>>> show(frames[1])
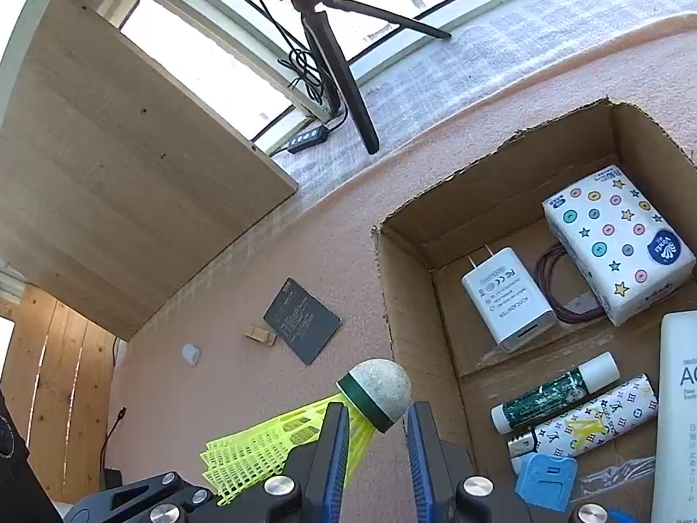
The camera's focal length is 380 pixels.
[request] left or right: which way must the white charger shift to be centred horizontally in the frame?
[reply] left
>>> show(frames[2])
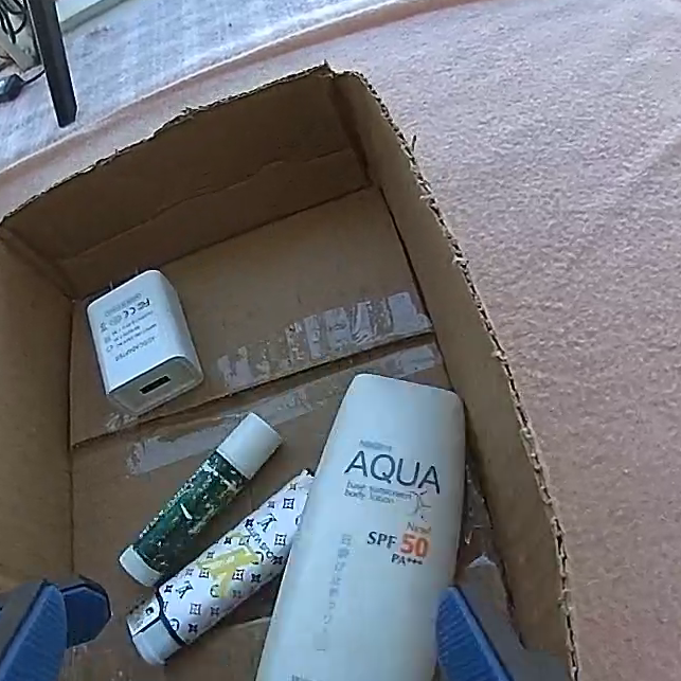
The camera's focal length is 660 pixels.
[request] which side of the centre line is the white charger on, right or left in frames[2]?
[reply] left
